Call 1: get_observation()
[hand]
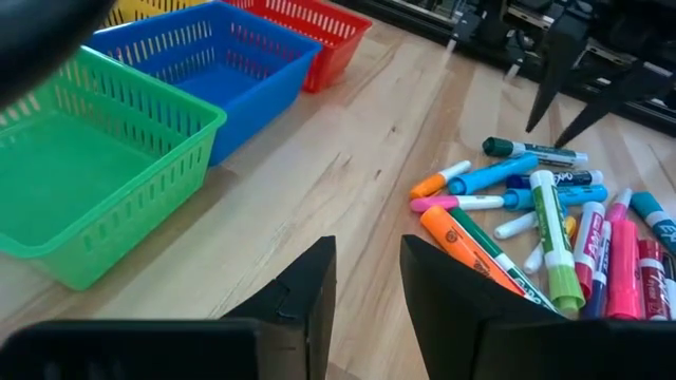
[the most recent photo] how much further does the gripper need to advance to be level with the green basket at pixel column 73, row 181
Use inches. around 3.7 in
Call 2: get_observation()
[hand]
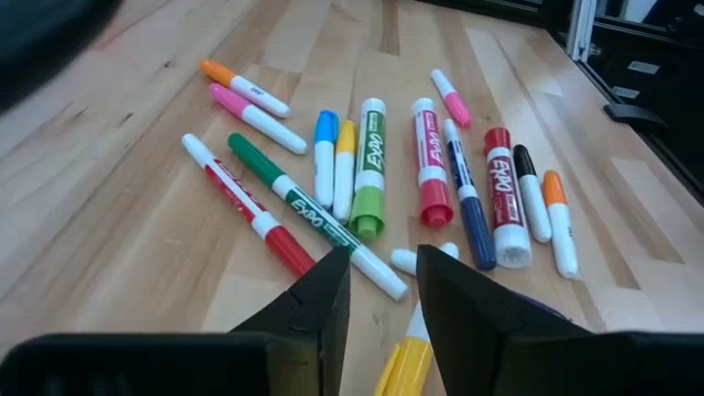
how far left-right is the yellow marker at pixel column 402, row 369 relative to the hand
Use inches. right 0.3 in
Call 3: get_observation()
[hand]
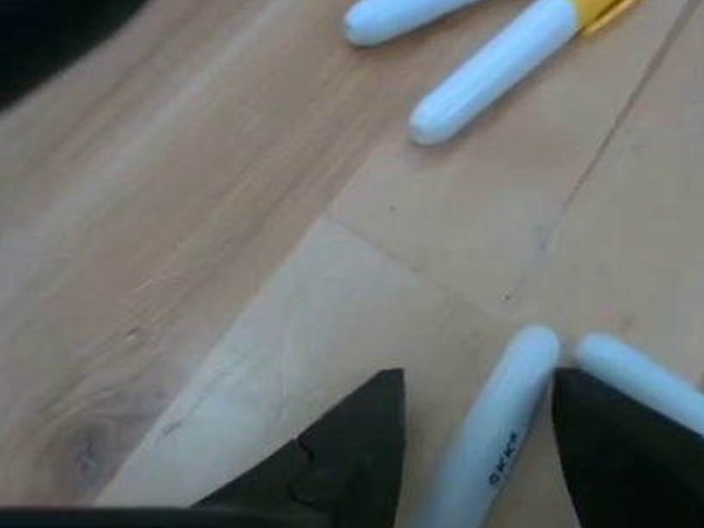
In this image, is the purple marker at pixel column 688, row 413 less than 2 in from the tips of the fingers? yes
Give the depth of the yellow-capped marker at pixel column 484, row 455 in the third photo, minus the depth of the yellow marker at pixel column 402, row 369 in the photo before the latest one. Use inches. -1.8 in
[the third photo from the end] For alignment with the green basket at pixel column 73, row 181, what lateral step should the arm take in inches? left 6.7 in
